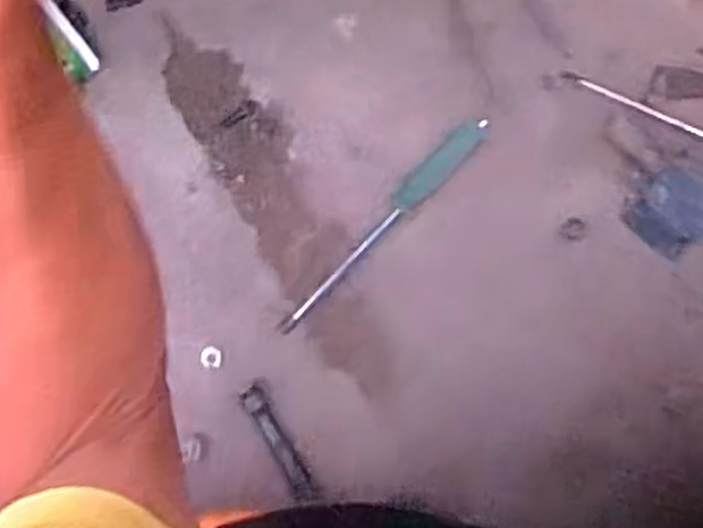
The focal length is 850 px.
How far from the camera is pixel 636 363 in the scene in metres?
0.742

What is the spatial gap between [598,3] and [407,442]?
41.6 cm

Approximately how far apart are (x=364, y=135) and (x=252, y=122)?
4.16 inches

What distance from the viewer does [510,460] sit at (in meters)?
0.734

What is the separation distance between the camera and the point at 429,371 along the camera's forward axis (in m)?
0.735

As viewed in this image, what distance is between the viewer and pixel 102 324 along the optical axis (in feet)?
1.016

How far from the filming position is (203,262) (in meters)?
0.776

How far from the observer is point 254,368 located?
76.8 centimetres

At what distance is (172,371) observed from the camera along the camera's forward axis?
2.549 feet

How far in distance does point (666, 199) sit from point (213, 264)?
0.400 meters

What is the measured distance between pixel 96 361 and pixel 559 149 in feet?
1.661

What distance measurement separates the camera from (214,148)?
0.783 meters

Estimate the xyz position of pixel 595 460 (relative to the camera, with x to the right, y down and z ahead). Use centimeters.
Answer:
(21.3, 17.1, 74.4)

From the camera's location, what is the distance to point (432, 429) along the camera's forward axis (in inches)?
28.81

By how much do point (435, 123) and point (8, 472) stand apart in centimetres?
52.0

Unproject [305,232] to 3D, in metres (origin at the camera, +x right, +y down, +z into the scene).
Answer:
(-0.042, -0.029, 0.766)

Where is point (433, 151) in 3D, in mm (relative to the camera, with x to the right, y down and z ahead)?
(73, -99, 747)

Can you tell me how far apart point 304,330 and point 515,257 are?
0.198 meters
